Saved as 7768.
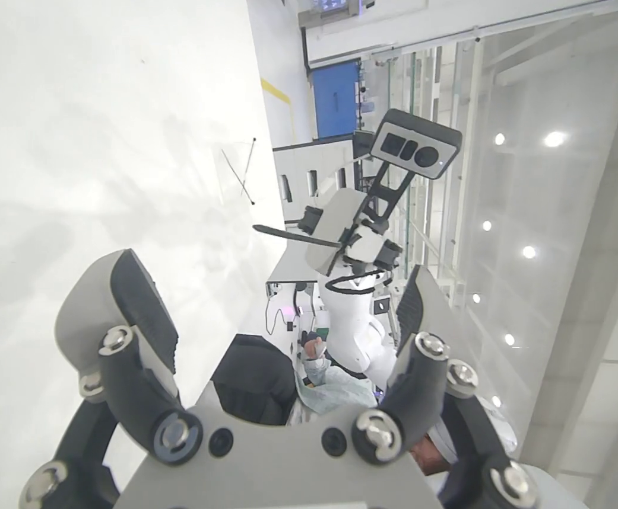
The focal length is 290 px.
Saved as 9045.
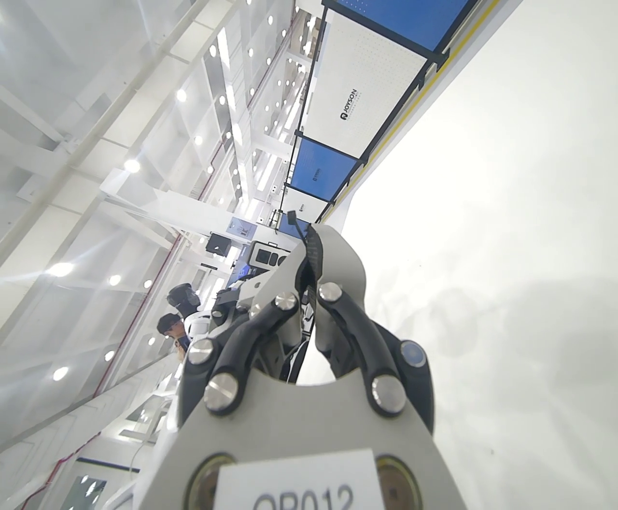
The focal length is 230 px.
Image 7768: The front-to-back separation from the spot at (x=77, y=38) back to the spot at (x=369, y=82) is 168in.
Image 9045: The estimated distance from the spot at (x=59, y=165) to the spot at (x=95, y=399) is 241in.
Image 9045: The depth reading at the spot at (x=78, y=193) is 187in.
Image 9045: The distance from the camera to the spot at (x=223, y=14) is 218in.
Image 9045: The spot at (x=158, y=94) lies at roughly 205in from the camera.
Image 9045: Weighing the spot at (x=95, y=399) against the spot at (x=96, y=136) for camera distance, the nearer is the spot at (x=96, y=136).
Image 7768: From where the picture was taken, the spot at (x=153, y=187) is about 10in away.
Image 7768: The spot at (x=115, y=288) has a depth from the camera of 3in.
